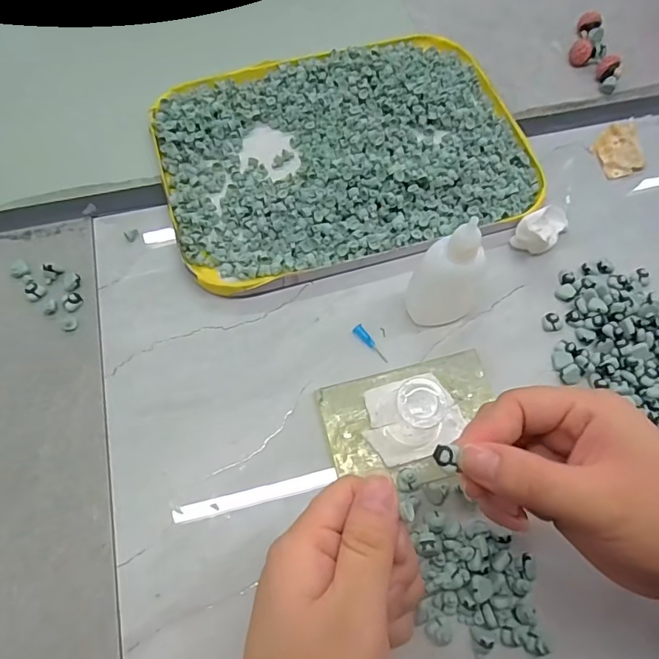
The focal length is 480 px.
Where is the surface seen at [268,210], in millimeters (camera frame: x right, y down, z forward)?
(-43, -83, 339)

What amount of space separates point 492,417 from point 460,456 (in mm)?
24

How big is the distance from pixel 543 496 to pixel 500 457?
0.80 inches

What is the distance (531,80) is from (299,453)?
0.38 metres

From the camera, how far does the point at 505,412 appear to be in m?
0.21

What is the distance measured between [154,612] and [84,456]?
0.09m

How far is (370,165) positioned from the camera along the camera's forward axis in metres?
0.34

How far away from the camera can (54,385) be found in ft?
0.97

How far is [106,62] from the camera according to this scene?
0.46 metres

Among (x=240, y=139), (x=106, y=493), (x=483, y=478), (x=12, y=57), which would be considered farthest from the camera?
(x=12, y=57)

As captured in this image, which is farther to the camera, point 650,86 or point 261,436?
point 650,86

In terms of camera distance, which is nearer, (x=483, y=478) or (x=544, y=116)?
(x=483, y=478)

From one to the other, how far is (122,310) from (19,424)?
9.0 cm

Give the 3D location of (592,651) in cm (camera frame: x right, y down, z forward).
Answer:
(13.3, 16.4, 24.4)

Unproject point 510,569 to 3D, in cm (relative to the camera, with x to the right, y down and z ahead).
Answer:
(9.5, 12.7, 25.4)

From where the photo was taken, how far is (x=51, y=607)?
249 millimetres

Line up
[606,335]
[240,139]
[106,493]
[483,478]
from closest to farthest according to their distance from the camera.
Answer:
[483,478], [106,493], [606,335], [240,139]

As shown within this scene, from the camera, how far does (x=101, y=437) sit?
0.28 m

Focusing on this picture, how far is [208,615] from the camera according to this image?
0.818ft

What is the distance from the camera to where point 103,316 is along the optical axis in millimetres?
320

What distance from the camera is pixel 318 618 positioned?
16.5 centimetres

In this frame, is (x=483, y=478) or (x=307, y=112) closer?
(x=483, y=478)

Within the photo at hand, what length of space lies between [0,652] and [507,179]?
416mm
